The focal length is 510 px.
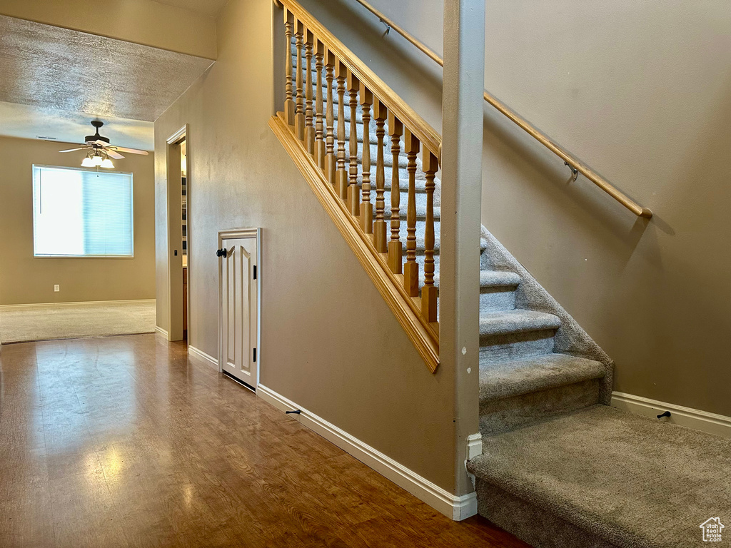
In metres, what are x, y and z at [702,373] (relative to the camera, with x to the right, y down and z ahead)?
(1.50, 0.44, 2.28)

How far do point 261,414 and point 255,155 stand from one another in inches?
68.7

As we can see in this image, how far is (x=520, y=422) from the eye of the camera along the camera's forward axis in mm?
2299

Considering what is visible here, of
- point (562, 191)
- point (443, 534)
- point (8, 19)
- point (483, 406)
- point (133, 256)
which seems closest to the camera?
point (443, 534)

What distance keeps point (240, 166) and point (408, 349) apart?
2.30 m

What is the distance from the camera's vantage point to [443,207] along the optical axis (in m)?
1.96

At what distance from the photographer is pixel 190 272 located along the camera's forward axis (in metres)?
5.07

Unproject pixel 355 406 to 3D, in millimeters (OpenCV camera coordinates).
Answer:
(-47, 648, 2514)

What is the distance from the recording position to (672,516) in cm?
150

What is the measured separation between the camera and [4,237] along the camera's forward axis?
8.59 metres

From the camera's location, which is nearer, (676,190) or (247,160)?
(676,190)

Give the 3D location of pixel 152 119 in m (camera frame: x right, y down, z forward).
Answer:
(-2.52, -1.83, 6.07)

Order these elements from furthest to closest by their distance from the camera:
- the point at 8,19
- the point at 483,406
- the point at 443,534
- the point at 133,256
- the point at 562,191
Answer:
the point at 133,256 → the point at 8,19 → the point at 562,191 → the point at 483,406 → the point at 443,534

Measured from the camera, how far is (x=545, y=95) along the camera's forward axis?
2889 mm

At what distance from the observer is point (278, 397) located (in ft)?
10.8

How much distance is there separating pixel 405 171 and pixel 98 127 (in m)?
5.88

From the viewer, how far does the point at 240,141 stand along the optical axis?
382 centimetres

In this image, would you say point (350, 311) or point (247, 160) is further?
point (247, 160)

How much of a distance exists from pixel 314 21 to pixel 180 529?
2.59 meters

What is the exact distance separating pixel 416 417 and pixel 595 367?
1026 millimetres

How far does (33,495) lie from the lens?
6.77 feet

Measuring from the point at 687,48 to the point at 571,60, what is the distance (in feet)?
1.92

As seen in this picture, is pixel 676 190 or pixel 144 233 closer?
pixel 676 190
